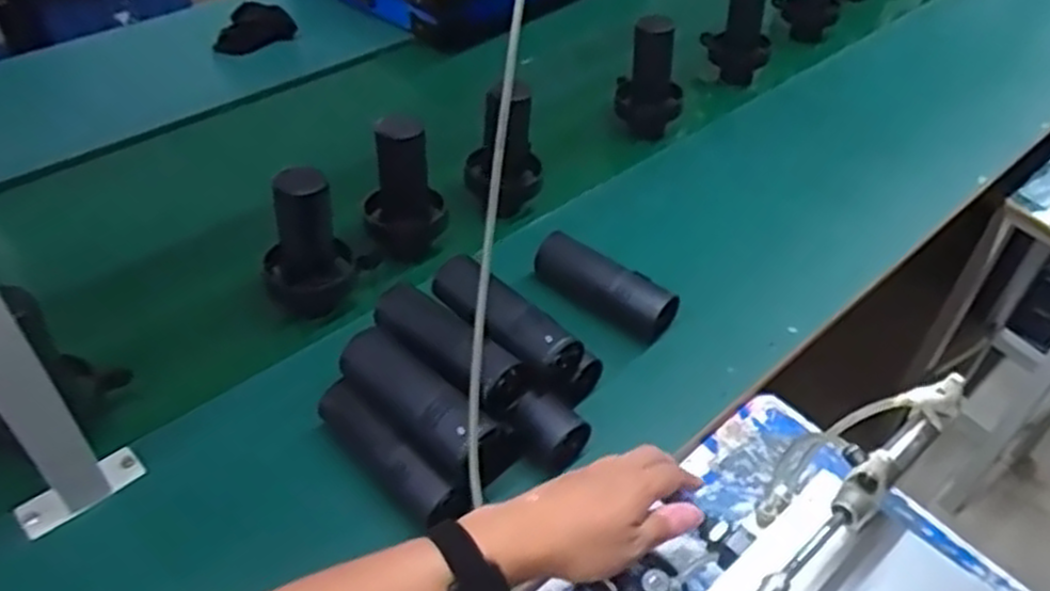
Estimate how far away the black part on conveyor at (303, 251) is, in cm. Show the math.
Edge pixels: (284, 168), (322, 316)
True span ~ 15.9 cm
Span in pixels = sqrt((322 - 284)**2 + (316 - 168)**2) = 153 px
Focal length ~ 800 px
Distance = focal length * true span / span in pixels = 800 * 15.9 / 153 = 83.1 cm
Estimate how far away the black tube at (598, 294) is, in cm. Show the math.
Edge pixels: (538, 248), (670, 324)
True span ~ 16.9 cm
Span in pixels = sqrt((670 - 538)**2 + (324 - 248)**2) = 152 px
Distance = focal length * true span / span in pixels = 800 * 16.9 / 152 = 88.9 cm
